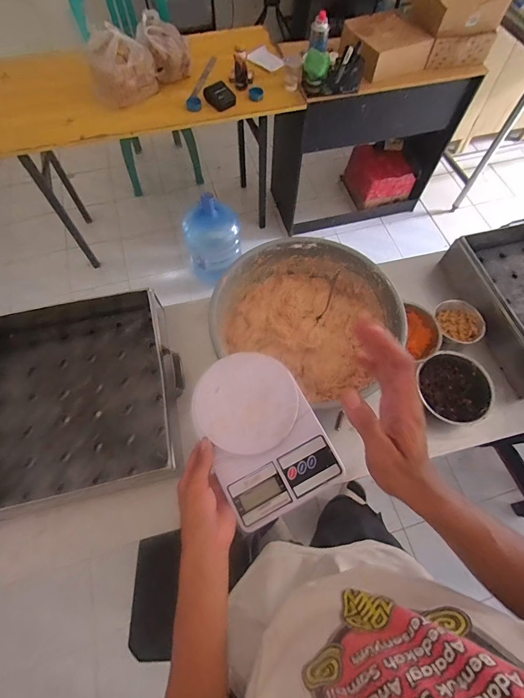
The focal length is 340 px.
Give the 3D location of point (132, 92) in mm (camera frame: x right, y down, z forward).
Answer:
(-470, -930, 1238)

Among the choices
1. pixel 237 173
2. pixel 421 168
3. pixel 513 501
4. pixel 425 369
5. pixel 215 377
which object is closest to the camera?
pixel 215 377

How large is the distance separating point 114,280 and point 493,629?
1912 millimetres

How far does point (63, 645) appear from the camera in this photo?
3.899 feet

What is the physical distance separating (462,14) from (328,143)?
0.584 m

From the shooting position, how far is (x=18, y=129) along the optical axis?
47.64 inches

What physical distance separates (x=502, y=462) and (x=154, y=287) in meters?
1.783

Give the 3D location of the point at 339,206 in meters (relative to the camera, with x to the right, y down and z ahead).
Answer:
(0.489, -0.896, 2.147)

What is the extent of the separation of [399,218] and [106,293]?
165.3 cm

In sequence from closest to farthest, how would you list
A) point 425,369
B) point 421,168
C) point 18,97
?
1. point 425,369
2. point 18,97
3. point 421,168

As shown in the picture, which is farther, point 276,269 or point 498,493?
point 498,493

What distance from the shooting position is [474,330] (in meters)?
0.792

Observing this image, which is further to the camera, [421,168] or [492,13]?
[421,168]

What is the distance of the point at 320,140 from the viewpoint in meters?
1.440

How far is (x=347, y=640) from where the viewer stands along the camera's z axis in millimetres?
302

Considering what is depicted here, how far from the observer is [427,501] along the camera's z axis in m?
0.320

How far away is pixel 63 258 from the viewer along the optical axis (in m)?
1.955

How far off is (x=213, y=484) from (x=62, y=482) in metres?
0.402

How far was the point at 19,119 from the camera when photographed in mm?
1204

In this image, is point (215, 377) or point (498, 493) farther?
point (498, 493)

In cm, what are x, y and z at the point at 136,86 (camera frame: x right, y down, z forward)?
(-45.2, -94.7, 123.0)

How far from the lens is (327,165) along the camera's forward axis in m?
2.039

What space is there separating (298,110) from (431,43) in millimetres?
546
